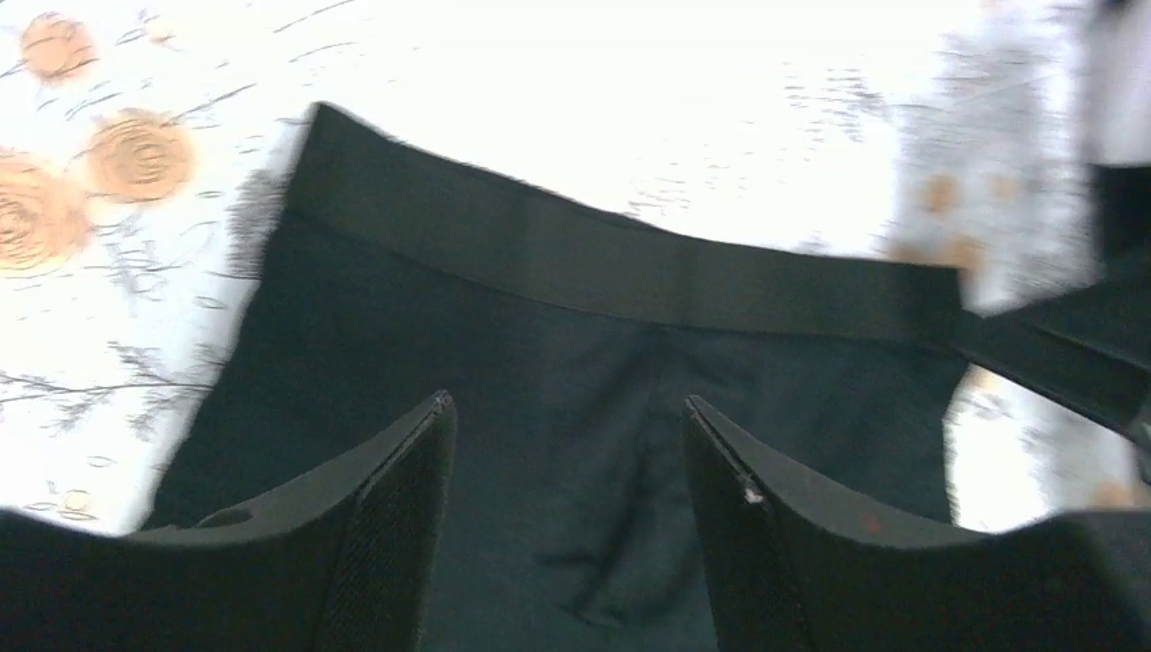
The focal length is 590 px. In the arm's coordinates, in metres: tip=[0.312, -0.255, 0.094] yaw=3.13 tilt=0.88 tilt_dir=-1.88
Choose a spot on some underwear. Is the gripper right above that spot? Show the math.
Underwear: pixel (458, 284)
Going straight down, the gripper lands at: (497, 369)
Error right in the image ≈ -0.015 m
Error up in the image ≈ 0.034 m
Image right, in the arm's axes = (cos(yaw), sin(yaw)) = (cos(3.13), sin(3.13)) = (-1.000, 0.012)
Image up, in the arm's axes = (-sin(yaw), cos(yaw)) = (-0.012, -1.000)
Move = error right × image right + error up × image up = -0.015 × (-1.000, 0.012) + 0.034 × (-0.012, -1.000) = (0.015, -0.034) m
Goal = tip + move = (0.312, -0.255) + (0.015, -0.034) = (0.327, -0.289) m
Length of the move = √(0.015² + (-0.034)²) = 0.037 m
Lined up (within 0.02 m)? 0.037 ≥ 0.02, so no
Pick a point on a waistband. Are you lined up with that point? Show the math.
Waistband: pixel (557, 251)
Going straight down, the gripper lands at: (497, 369)
Error right in the image ≈ 0.024 m
Error up in the image ≈ 0.048 m
Image right, in the arm's axes = (cos(yaw), sin(yaw)) = (cos(3.13), sin(3.13)) = (-1.000, 0.012)
Image up, in the arm's axes = (-sin(yaw), cos(yaw)) = (-0.012, -1.000)
Move = error right × image right + error up × image up = 0.024 × (-1.000, 0.012) + 0.048 × (-0.012, -1.000) = (-0.025, -0.048) m
Goal = tip + move = (0.312, -0.255) + (-0.025, -0.048) = (0.287, -0.303) m
Length of the move = √((-0.025)² + (-0.048)²) = 0.054 m
Lined up (within 0.02 m)? 0.054 ≥ 0.02, so no
